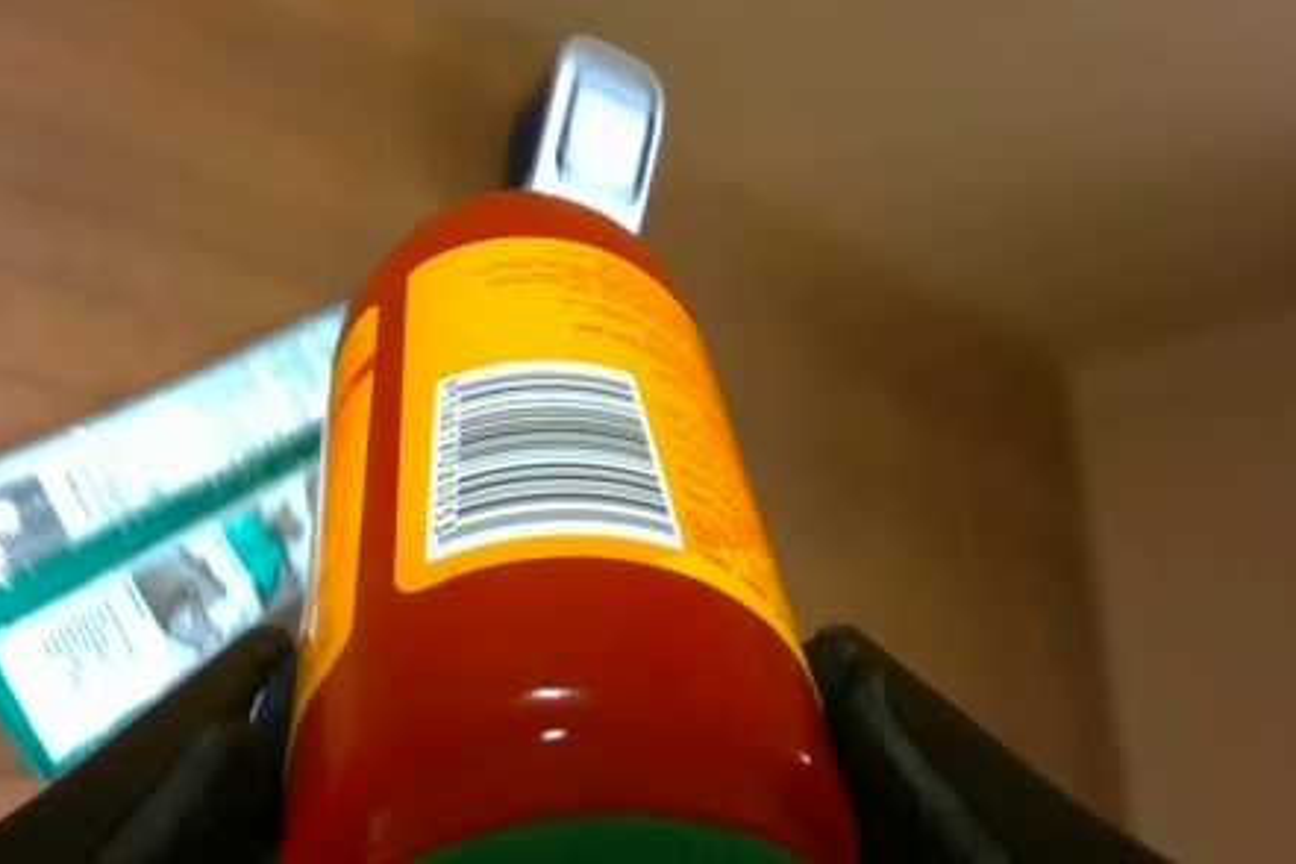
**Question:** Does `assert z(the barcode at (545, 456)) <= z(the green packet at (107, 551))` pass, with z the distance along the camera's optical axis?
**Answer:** yes

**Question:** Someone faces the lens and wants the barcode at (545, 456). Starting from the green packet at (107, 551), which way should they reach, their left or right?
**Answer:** left

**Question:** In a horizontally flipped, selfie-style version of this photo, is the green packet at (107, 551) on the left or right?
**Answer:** right

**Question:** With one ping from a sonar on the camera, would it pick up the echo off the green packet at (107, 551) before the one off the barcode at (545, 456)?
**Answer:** no

